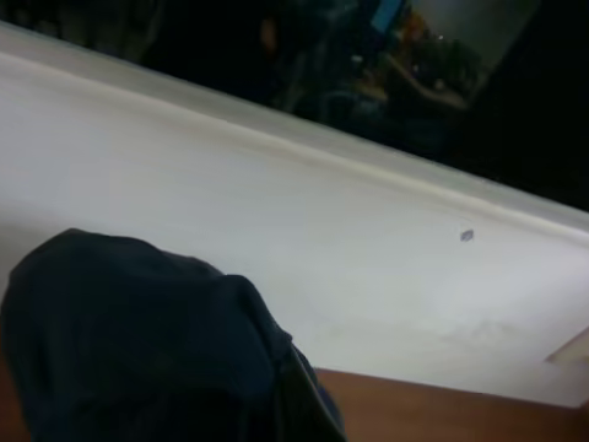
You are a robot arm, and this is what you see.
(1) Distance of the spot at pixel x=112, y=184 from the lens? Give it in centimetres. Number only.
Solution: 43.0
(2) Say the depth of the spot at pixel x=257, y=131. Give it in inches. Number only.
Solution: 16.7
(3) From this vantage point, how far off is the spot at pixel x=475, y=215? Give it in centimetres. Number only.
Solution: 51.9
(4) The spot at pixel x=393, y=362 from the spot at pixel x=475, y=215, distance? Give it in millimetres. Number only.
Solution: 318
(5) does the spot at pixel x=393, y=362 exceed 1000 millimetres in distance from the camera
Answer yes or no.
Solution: No.
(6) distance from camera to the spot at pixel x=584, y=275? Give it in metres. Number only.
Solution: 0.613
